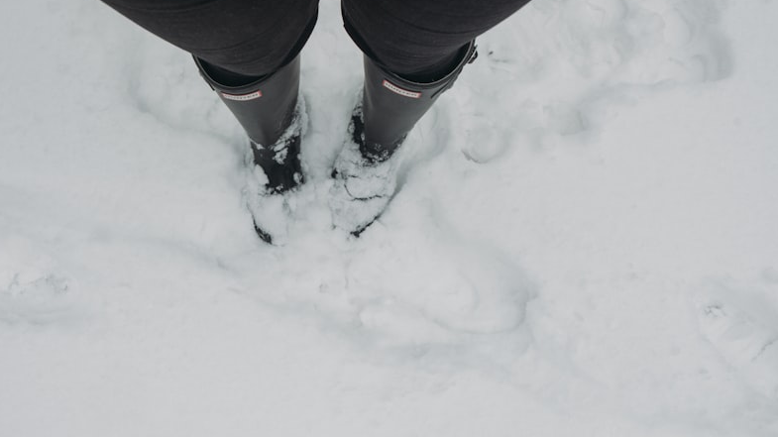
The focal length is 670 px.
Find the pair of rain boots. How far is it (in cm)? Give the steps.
Pixel: (358, 153)
Opposite edges: (253, 161), (475, 57)
Span in pixels = √((475 − 253)² + (161 − 57)²) = 245 px
Real span ≈ 29.9 cm
Distance = focal length × real span / span in pixels = 670 × 29.9 / 245 = 81.8 cm
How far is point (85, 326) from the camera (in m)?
0.83
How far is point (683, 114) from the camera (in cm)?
86.8
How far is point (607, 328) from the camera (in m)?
0.81
